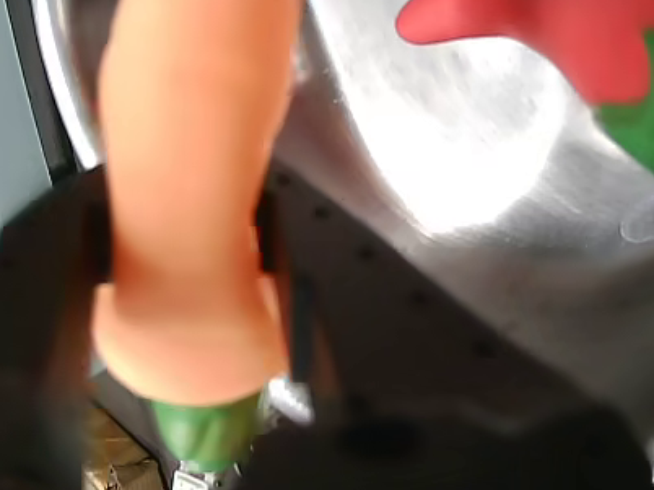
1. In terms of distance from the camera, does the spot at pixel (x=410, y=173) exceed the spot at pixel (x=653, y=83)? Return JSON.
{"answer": true}
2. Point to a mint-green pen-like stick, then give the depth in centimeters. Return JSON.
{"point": null, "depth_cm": null}
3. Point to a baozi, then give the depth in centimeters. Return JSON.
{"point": null, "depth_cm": null}
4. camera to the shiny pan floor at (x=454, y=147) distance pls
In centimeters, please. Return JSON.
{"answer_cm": 24.0}
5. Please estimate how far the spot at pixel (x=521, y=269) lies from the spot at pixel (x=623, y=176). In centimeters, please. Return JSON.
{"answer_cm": 4.9}
